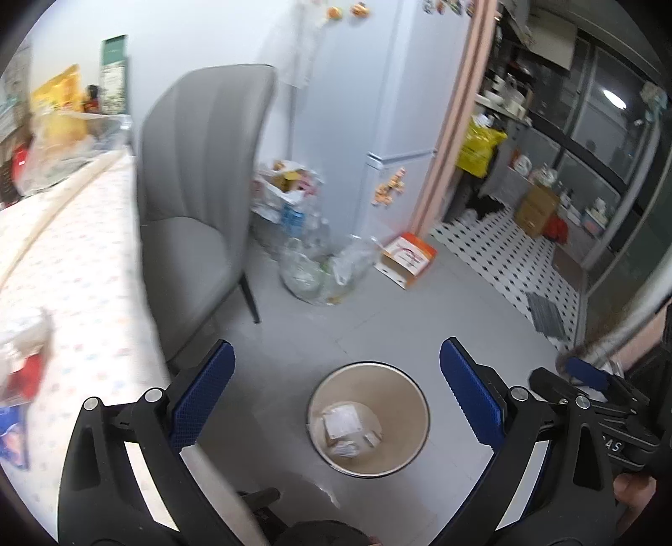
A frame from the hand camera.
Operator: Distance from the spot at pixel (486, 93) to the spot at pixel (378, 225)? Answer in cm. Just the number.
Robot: 120.8
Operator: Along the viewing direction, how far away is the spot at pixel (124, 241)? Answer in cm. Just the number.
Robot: 22.3
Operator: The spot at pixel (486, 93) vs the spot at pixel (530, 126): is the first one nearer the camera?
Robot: yes
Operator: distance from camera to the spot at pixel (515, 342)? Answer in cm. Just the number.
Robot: 109.5
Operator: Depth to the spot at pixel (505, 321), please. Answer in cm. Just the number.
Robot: 118.5
